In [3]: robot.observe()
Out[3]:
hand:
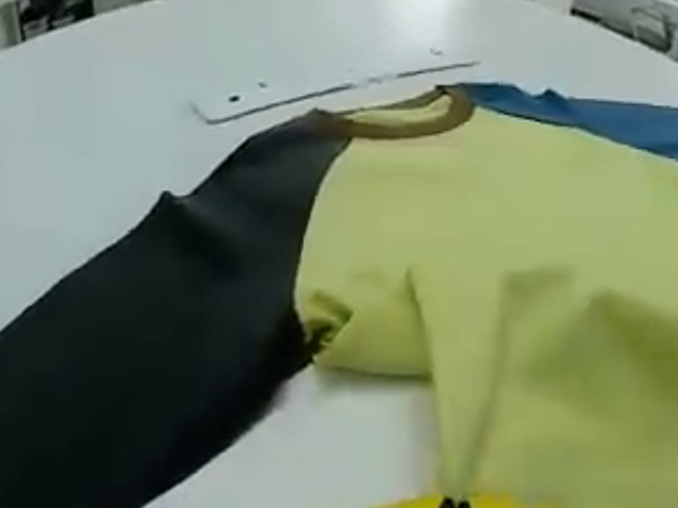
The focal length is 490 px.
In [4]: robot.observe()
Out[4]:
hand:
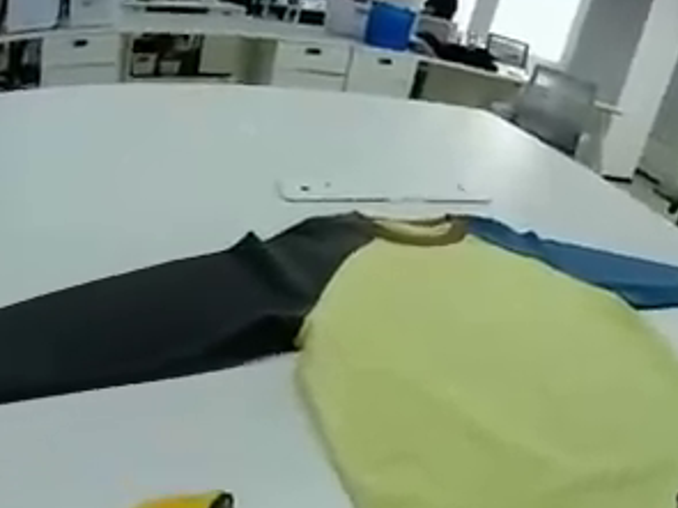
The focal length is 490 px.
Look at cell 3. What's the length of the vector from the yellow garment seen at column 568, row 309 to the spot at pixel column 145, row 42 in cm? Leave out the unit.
58
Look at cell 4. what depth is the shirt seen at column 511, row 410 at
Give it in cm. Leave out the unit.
30
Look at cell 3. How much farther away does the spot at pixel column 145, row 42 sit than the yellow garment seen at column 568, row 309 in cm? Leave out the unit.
36
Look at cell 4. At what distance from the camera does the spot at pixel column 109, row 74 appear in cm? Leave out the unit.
198
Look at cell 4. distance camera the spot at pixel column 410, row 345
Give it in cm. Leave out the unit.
34
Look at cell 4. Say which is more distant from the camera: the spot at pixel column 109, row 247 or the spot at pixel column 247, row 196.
spot at pixel column 247, row 196
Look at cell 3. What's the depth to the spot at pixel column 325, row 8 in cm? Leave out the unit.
63
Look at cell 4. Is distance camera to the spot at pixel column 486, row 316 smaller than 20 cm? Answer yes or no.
No
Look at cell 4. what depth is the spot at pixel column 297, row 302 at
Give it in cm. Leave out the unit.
37
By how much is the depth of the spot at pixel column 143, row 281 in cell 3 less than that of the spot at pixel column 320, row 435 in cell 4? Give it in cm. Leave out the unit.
4
